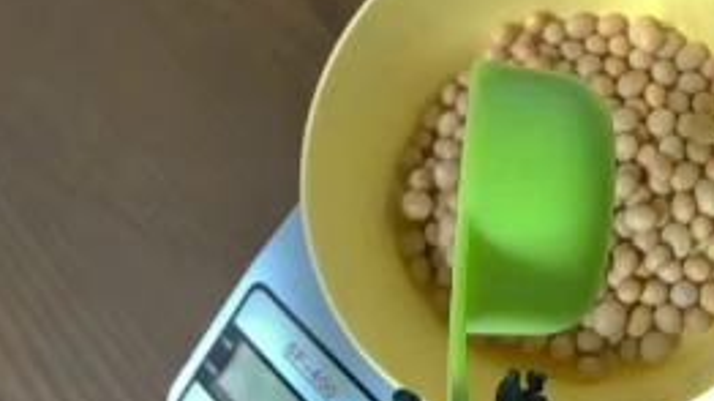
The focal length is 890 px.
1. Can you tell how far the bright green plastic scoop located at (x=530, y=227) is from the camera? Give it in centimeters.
Roughly 11.6 centimeters from the viewpoint.
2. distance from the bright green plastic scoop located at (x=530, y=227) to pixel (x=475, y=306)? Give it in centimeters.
1.3 centimeters
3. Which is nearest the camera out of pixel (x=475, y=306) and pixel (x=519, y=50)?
Pixel (x=475, y=306) is in front.
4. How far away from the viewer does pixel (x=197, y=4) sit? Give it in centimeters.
Depth: 34.9 centimeters.
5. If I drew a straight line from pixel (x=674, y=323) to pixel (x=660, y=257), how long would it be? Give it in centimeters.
Just about 1.6 centimeters.
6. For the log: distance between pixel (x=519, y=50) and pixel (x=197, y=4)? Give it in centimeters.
Around 16.3 centimeters, point to point.
